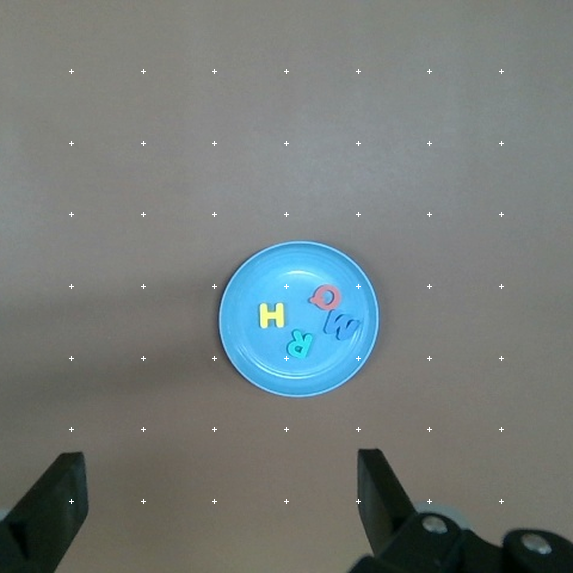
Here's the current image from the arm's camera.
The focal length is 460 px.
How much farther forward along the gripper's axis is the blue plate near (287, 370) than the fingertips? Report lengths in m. 0.424
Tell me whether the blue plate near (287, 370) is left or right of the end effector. right
